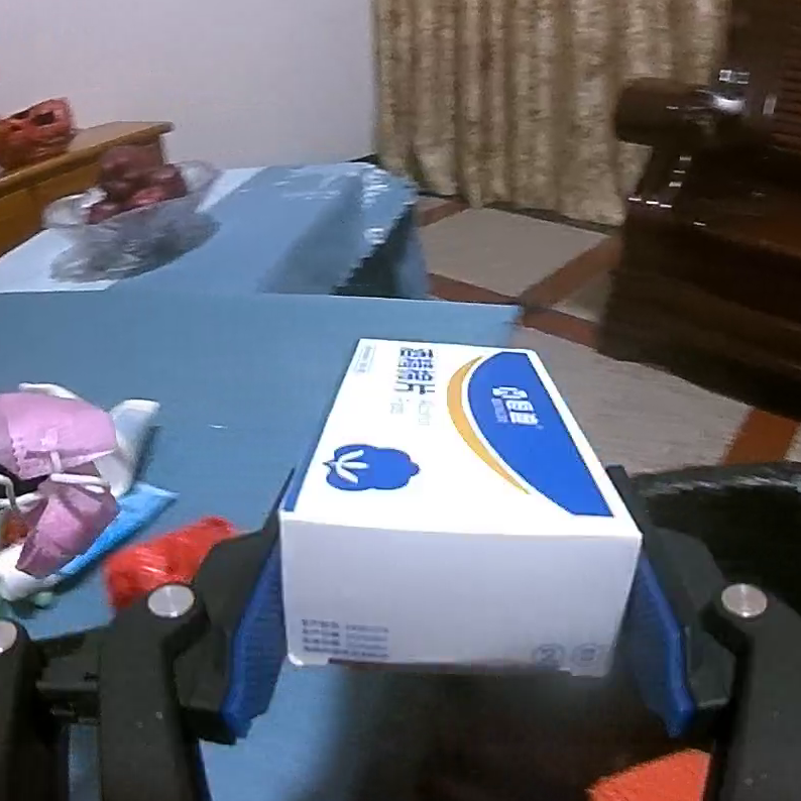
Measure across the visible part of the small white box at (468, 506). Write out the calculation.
Real span ≈ 5.5 cm
Edge pixels: (284, 500), (628, 513)
Span in the image = √((628 − 284)² + (513 − 500)²) = 344 px
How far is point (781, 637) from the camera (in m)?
0.06
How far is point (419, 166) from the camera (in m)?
2.60
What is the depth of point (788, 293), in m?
1.08
